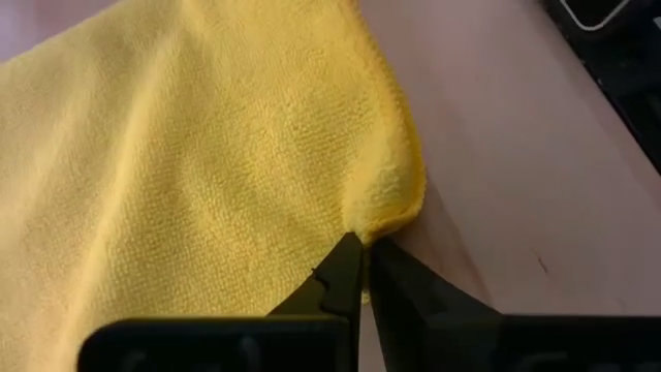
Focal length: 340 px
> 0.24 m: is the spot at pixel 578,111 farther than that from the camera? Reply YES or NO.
NO.
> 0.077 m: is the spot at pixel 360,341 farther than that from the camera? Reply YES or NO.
YES.
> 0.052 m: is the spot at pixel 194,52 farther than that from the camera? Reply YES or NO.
YES.
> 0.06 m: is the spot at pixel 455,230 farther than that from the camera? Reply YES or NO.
YES.
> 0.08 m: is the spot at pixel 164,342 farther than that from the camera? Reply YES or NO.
NO.
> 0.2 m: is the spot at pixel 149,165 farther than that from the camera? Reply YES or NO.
NO.
